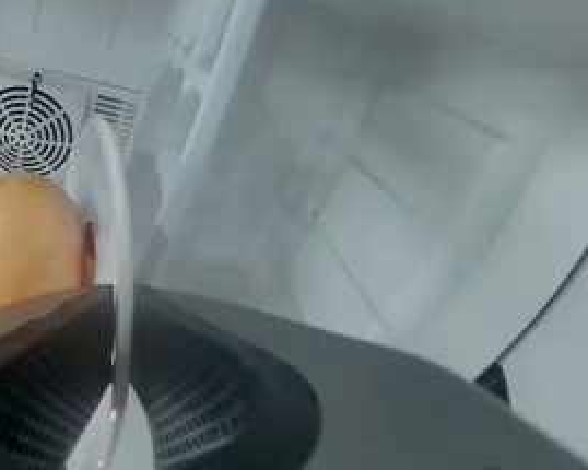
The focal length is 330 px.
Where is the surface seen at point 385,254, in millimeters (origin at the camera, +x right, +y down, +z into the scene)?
(60, 14, 245)

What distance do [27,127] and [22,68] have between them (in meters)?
0.048

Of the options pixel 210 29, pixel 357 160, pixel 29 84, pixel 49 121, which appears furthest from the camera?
pixel 357 160

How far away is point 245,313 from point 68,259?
0.251 feet

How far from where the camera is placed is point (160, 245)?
0.106m

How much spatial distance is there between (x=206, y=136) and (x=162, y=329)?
5.9 centimetres

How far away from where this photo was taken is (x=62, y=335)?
75 mm

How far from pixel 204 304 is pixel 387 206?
17.3cm

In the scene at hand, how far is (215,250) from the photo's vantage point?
33.7cm

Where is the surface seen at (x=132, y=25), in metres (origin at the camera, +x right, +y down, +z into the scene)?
(-0.099, -0.140, 0.176)

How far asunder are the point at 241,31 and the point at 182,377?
9.5cm

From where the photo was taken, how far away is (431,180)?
21.9cm

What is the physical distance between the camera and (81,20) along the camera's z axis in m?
0.158

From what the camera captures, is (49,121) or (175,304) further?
(49,121)

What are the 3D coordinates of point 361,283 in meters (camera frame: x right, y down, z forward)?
(0.047, 0.033, 0.259)

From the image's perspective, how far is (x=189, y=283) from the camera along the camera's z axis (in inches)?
13.96

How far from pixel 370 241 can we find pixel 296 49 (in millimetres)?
150

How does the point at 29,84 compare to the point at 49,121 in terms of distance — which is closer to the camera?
the point at 29,84

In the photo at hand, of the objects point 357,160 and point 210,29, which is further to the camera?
point 357,160

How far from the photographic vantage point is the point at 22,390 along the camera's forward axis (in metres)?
0.061

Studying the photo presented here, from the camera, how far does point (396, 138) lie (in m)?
0.244

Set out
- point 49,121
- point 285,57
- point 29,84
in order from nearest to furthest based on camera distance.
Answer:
point 29,84 < point 49,121 < point 285,57

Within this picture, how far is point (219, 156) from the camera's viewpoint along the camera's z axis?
27.2cm
